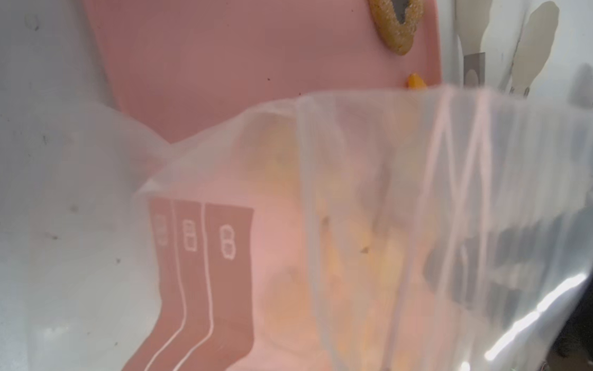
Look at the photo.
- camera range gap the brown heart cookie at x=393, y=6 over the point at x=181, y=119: 7.0cm
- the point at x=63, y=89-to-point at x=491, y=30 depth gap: 20.2cm
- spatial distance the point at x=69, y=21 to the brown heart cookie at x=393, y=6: 19.2cm
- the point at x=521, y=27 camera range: 40.4cm
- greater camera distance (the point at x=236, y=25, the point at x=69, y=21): the point at x=236, y=25
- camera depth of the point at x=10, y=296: 15.2cm
